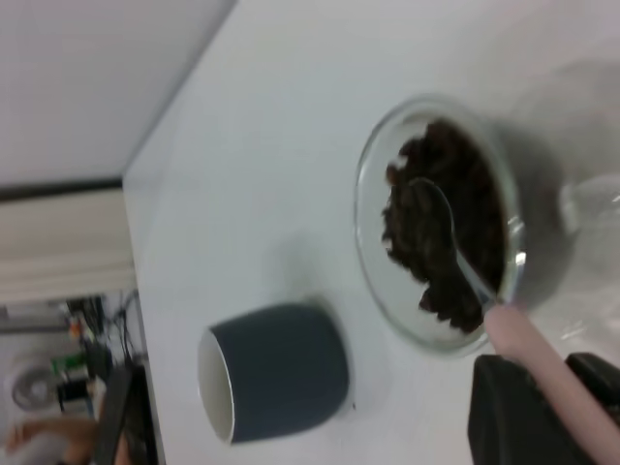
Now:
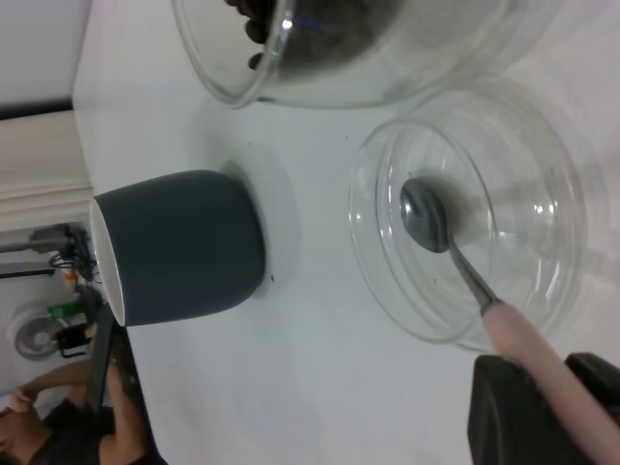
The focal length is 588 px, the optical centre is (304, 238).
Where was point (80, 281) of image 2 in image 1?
[87, 334]
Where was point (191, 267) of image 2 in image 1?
[291, 398]
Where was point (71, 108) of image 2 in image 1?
[120, 186]
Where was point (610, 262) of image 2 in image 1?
out of view
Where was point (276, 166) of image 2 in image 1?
[371, 315]
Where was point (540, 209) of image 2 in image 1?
out of view
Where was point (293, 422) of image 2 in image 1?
out of view
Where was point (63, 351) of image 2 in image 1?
[62, 403]
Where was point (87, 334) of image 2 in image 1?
[89, 389]
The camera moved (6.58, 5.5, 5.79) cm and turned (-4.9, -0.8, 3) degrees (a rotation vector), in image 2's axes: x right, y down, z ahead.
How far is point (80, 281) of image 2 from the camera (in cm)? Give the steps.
Match in image 1: (87, 334)
Lens distortion: small
Corrected for the turn = (87, 334) rotated by (4.9, 0.8, -3) degrees = (103, 293)
Parallax in x = 103 - 80 = 23 px
Pixels from centre = 103 - 304 = -201 px
Depth = (focal length · move right - pixels from centre · move ahead) / parallax = (588 · 6.58 - (-201) · 5.79) / 23 = (3869.04 - (-1163.79)) / 23 = 5032.83 / 23 = 218.8 cm
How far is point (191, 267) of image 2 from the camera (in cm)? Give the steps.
Match in image 1: (291, 398)
Lens distortion: small
Corrected for the turn = (291, 398) rotated by (4.9, 0.8, -3) degrees = (306, 345)
Parallax in x = 306 - 191 = 115 px
Pixels from centre = 306 - 304 = 2 px
Depth = (focal length · move right - pixels from centre · move ahead) / parallax = (588 · 6.58 - 2 · 5.79) / 115 = (3869.04 - 11.58) / 115 = 3857.46 / 115 = 33.5 cm
